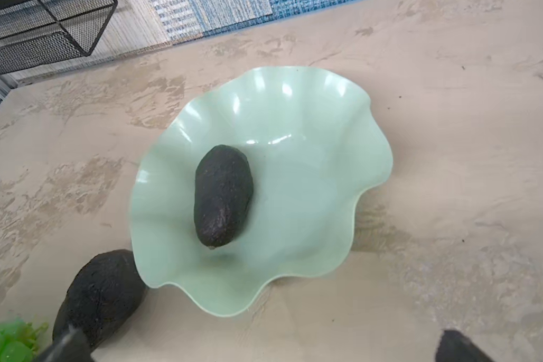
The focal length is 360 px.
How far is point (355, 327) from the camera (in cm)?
25.4
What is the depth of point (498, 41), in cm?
36.2
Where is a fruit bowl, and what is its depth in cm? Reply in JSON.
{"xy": [294, 115], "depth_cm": 36.0}
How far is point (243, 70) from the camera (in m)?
0.490
